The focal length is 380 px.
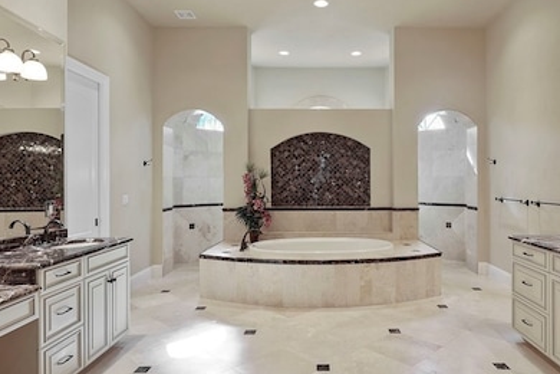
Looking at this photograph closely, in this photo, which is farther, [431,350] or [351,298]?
[351,298]

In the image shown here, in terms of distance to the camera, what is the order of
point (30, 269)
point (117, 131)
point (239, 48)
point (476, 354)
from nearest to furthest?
point (30, 269), point (476, 354), point (117, 131), point (239, 48)

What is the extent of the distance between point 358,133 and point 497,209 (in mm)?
2198

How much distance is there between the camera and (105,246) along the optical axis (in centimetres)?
305

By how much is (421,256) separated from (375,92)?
409 centimetres

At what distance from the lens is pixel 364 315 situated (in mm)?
3758

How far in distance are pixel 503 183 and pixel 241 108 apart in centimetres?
370

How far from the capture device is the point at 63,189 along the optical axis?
3.38 m

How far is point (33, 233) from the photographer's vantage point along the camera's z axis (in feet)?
10.1

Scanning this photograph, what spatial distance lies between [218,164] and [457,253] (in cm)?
433

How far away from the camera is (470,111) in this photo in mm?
5239

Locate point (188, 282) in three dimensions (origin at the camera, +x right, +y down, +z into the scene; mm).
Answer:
(-1150, 1247, 5250)

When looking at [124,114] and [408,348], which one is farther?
[124,114]

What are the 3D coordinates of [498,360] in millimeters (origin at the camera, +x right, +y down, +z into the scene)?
(1649, 1291, 2730)

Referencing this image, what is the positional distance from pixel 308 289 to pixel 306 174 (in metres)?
2.14

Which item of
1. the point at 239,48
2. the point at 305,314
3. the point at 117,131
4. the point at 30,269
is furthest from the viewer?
the point at 239,48

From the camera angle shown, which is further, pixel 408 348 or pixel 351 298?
pixel 351 298

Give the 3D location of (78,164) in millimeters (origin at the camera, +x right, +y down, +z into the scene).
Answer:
(-1895, -222, 3920)

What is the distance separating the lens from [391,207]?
552cm

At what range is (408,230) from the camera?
536 centimetres

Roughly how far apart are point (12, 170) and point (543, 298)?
3894mm

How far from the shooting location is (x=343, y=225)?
5.65 metres

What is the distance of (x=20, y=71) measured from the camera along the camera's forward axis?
2.93 m
